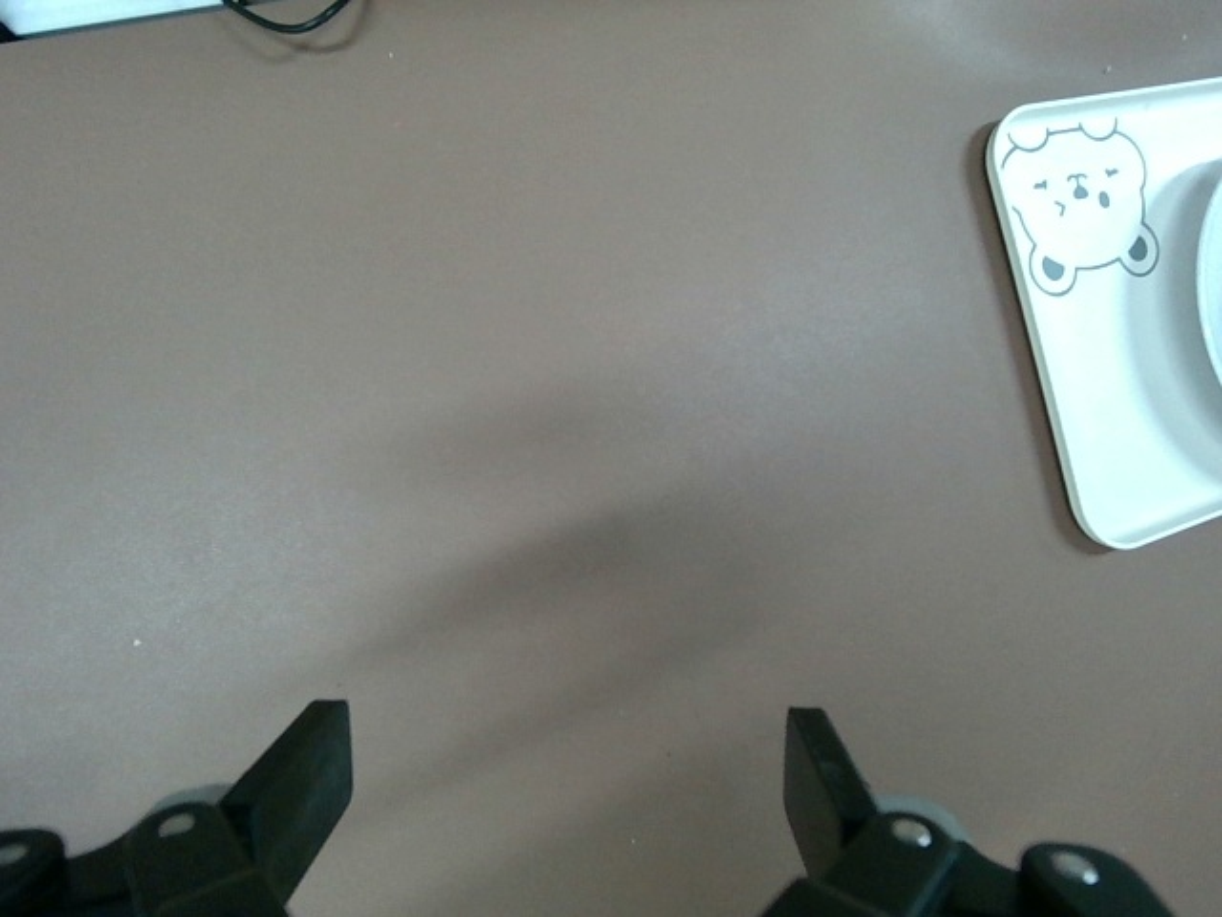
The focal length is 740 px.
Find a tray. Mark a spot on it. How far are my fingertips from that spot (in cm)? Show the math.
Where the fingertips would meet: pixel (570, 747), depth ≈ 16.4 cm
Tray: pixel (1104, 180), depth ≈ 45.0 cm
Ahead = object depth − fingertip depth = 45.0 − 16.4 = 28.6 cm
Right of the fingertips ≈ 31.0 cm
Down from the fingertips ≈ -23.8 cm
Total distance = √(ahead² + right² + down²) = √(28.6² + 31.0² + (-23.8)²) = 48.4 cm
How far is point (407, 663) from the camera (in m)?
0.328
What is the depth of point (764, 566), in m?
0.377
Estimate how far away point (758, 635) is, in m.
0.374
